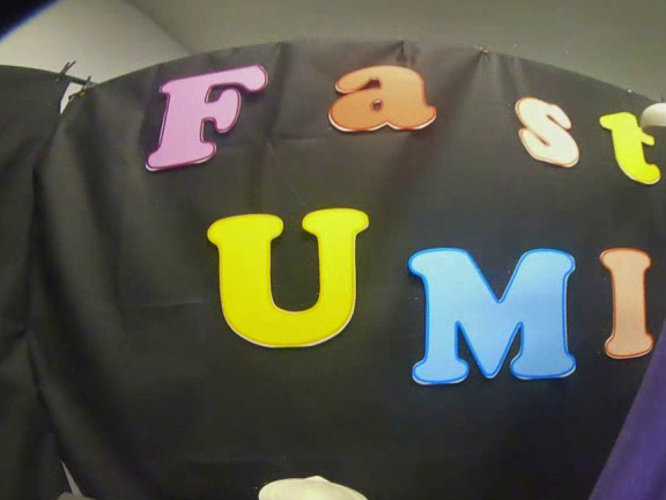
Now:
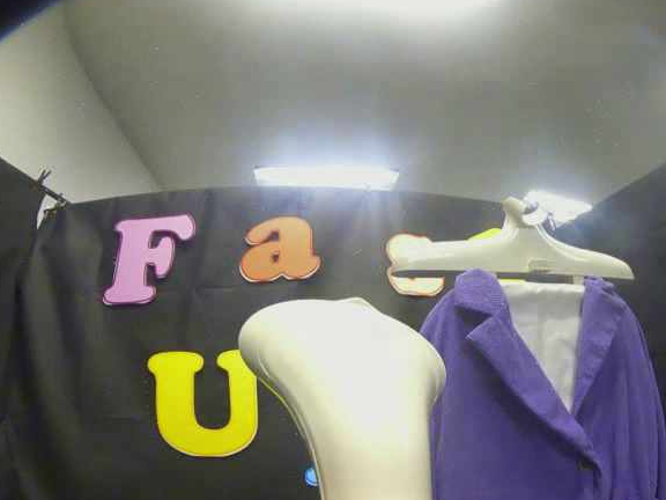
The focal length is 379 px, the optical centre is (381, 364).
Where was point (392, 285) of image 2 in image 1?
[526, 148]
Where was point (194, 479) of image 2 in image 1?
[271, 378]
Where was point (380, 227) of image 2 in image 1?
[504, 88]
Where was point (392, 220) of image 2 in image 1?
[517, 83]
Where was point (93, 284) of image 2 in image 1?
[132, 151]
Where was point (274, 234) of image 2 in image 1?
[373, 82]
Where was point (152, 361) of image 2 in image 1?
[213, 229]
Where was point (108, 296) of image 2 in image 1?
[153, 161]
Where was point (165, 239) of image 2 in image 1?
[228, 91]
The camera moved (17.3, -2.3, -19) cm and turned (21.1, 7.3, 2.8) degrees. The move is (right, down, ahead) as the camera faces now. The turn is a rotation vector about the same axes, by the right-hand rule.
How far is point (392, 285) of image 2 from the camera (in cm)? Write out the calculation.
Match in image 1: (526, 148)
Lens distortion: too large to triangulate
Estimated depth ~ 107.3 cm
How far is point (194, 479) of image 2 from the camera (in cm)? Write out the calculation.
Match in image 1: (271, 378)
Lens distortion: too large to triangulate
Estimated depth ~ 83.0 cm
